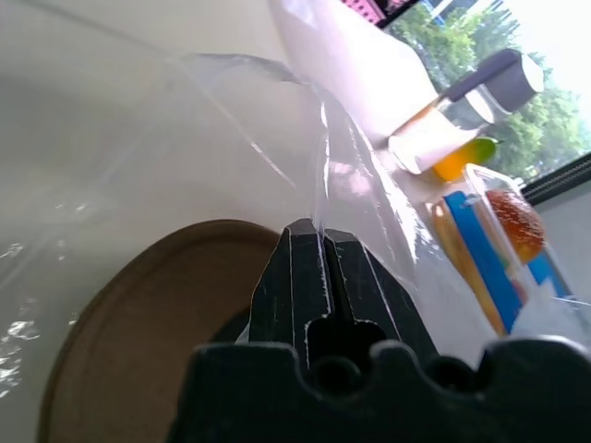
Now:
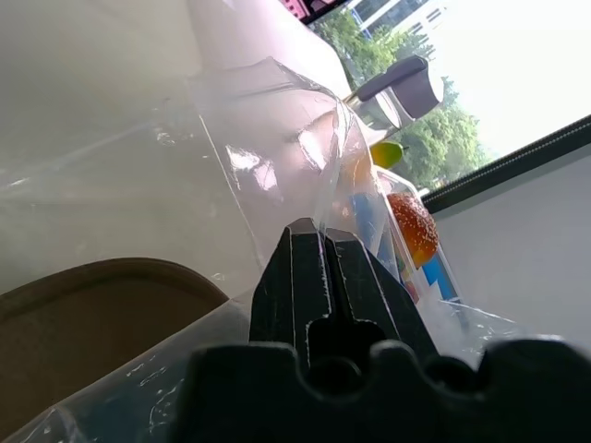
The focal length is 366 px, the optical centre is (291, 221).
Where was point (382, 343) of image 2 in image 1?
on the gripper
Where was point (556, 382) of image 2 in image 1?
on the gripper
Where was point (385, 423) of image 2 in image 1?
on the gripper
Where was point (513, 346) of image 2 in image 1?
on the gripper
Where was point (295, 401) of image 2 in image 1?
on the gripper
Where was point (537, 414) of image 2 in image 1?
on the gripper
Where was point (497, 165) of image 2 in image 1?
out of view
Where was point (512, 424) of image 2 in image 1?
on the gripper
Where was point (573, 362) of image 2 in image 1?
on the gripper
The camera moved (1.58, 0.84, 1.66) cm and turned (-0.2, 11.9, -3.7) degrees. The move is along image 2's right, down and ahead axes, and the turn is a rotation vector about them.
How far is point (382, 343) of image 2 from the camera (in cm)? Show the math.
Same point in image 1: it moves with the camera, so can't triangulate
Depth by eye ≈ 6.2 cm
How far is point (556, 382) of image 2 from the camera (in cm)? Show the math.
Same point in image 1: it moves with the camera, so can't triangulate
Depth by eye ≈ 5.0 cm
